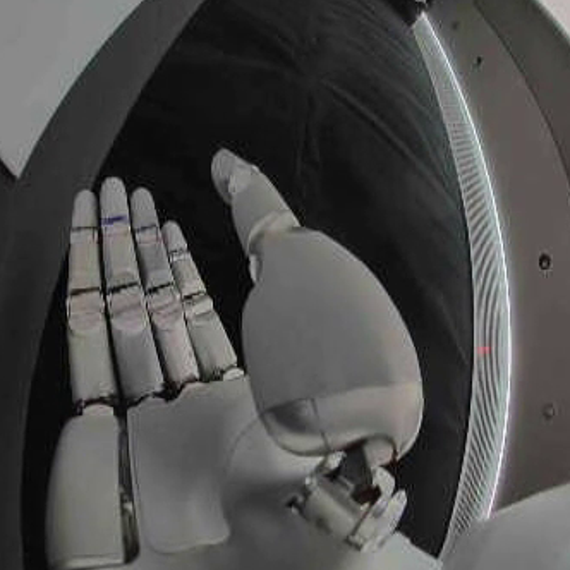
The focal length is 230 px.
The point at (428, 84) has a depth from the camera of 172.5 cm.
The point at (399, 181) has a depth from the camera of 105.6 cm.
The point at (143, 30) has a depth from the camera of 14.7 cm.
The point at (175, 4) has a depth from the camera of 18.3 cm.
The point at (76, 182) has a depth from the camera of 14.9 cm.
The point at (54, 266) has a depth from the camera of 15.0 cm.
